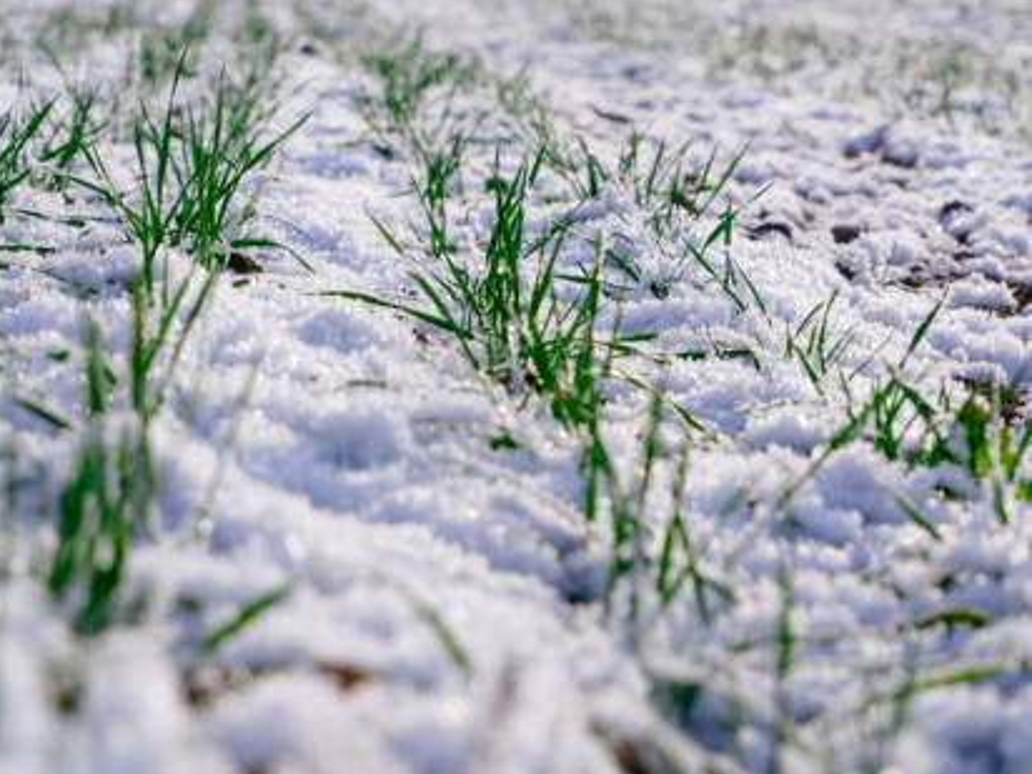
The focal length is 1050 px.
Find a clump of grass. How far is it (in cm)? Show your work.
Pixel: (191, 181)
Opposite edges: (144, 281), (246, 106)
Size in pixels = √((246 - 144)² + (281 - 106)²) = 203 px
Actual size ≈ 11.0 cm
Distance from the camera = focal length × actual size / size in pixels = 1050 × 11.0 / 203 = 56.9 cm
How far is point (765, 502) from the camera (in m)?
0.415
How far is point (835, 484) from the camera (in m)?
0.425
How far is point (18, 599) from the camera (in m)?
0.313
